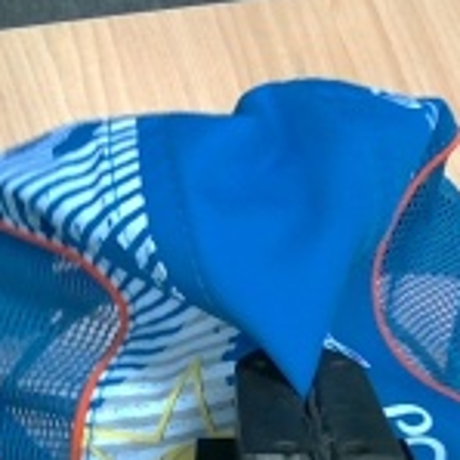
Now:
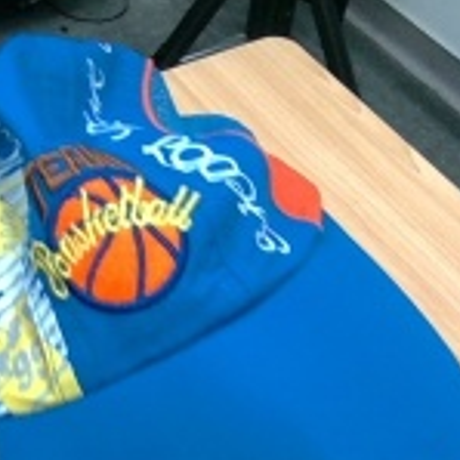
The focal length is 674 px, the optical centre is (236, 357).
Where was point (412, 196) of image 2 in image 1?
out of view
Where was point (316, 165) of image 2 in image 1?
out of view
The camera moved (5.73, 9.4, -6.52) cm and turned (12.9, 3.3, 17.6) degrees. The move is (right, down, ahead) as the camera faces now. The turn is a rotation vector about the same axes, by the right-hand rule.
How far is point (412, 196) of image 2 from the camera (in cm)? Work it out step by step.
Same point in image 1: out of view, so can't triangulate
Depth ~ 56.4 cm
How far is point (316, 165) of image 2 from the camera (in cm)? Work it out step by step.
Same point in image 1: out of view, so can't triangulate
Depth ~ 57.1 cm
